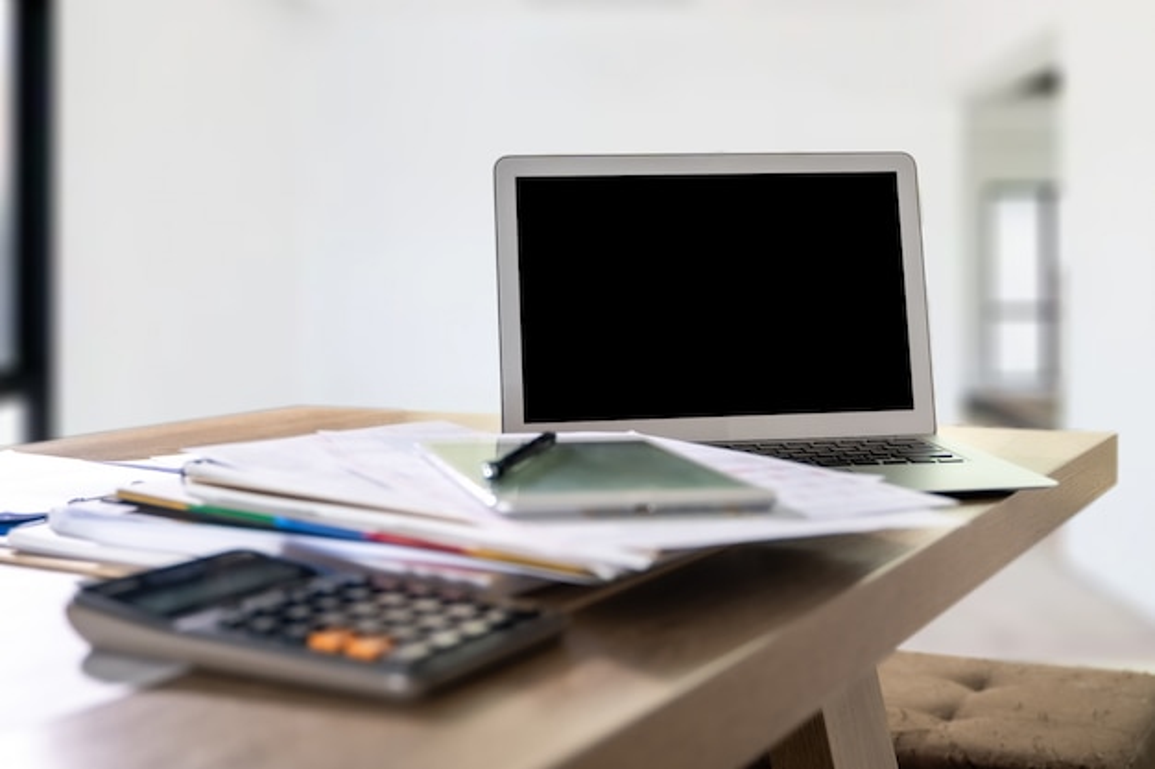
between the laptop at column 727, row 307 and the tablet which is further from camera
The laptop
